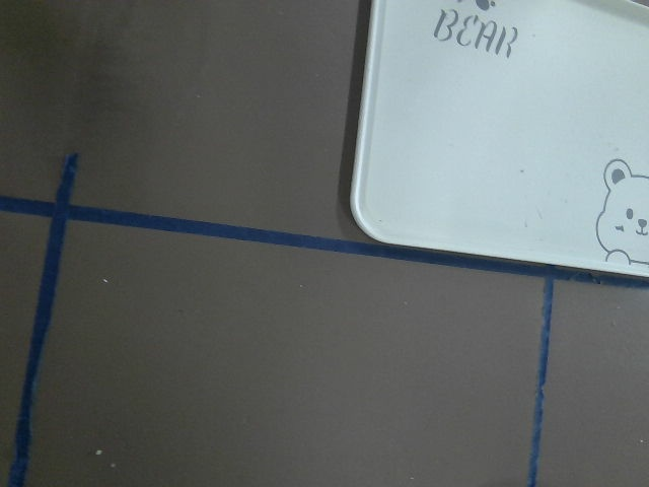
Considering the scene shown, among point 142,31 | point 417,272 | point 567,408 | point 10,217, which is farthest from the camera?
point 567,408

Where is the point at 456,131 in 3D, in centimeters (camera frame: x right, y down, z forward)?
(11.2, -9.8, 40.3)

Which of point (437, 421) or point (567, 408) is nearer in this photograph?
point (437, 421)

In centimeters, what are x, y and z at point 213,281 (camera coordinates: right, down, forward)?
(-8.0, 2.5, 33.9)

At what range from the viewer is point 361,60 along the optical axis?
1.243ft

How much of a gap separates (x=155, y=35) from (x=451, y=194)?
259 mm

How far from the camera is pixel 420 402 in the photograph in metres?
0.38

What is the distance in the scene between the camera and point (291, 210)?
0.36 metres

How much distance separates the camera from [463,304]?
1.311ft

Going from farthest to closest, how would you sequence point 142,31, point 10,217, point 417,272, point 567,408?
point 567,408
point 417,272
point 142,31
point 10,217

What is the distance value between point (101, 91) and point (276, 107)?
0.12 m

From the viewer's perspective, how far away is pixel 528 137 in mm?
425

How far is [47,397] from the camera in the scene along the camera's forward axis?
30.4cm

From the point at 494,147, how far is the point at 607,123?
135 millimetres

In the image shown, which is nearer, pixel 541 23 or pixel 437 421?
pixel 437 421

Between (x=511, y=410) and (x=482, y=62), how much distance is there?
30.5 cm

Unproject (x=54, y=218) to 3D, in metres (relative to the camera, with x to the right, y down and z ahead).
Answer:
(-0.178, -0.018, 0.309)

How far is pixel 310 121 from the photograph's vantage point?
14.35 inches

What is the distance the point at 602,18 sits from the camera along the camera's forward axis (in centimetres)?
45.7

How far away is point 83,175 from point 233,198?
100 millimetres

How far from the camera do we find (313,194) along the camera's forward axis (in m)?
0.36

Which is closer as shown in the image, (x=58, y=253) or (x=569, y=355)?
(x=58, y=253)

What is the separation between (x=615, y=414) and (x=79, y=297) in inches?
18.66
